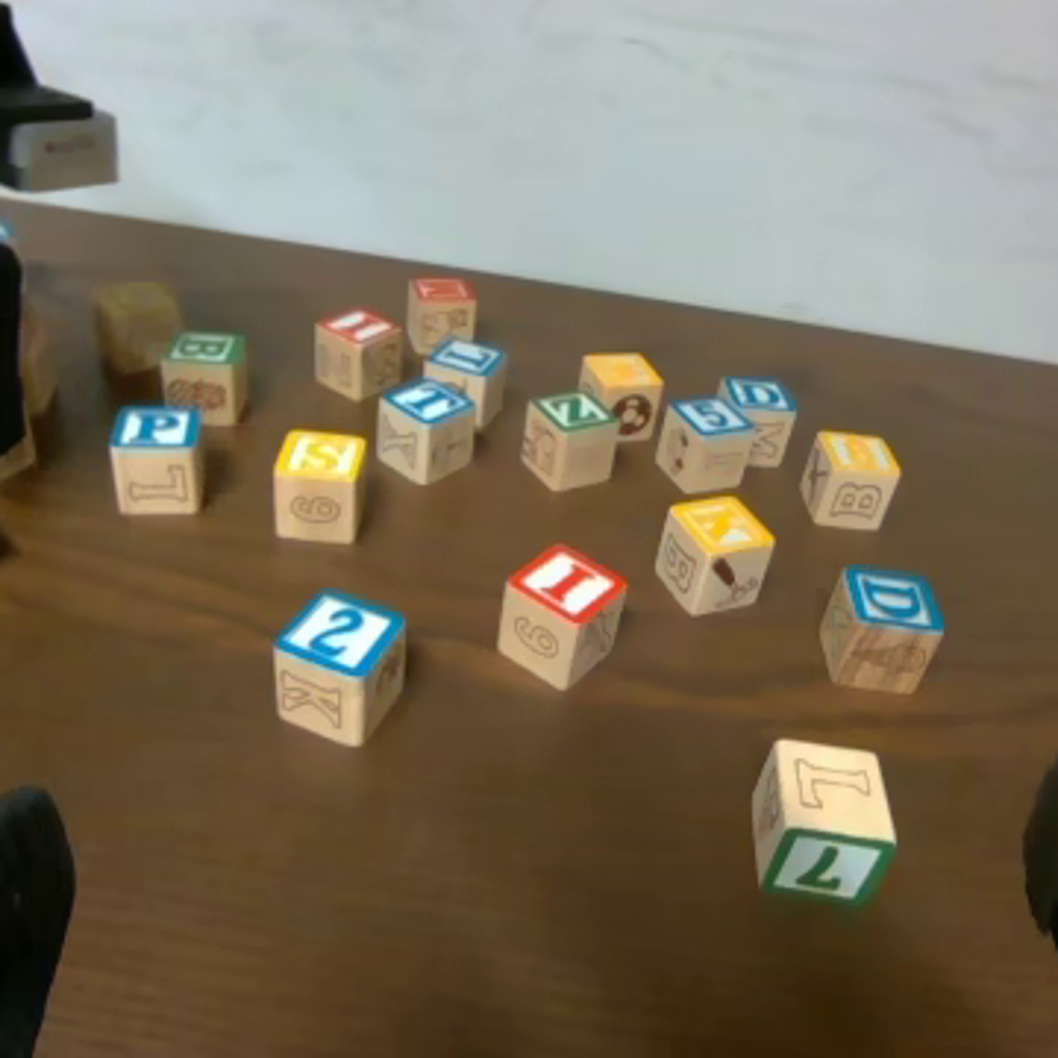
From the image, the width of the yellow-faced cube at (853,471) is estimated at 3.8 centimetres.
The yellow-faced cube at (853,471) appears at a camera distance of 40.1 centimetres.
The straight-line distance between the yellow-faced cube at (853,471) and the block at (565,592) is 15.9 centimetres.
